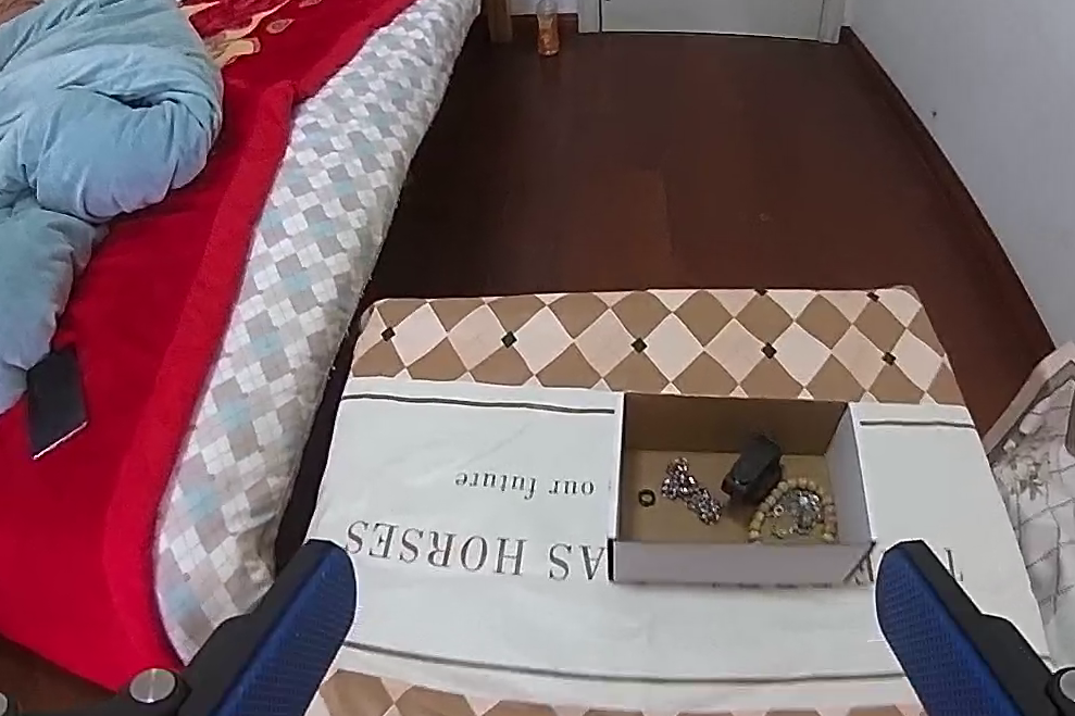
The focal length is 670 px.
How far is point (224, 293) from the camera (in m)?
0.605
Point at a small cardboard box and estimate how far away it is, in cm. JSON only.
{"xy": [658, 545], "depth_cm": 41.3}
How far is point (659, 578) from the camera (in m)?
0.453
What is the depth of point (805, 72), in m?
1.979
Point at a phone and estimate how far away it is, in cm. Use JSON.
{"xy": [53, 378], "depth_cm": 50.7}
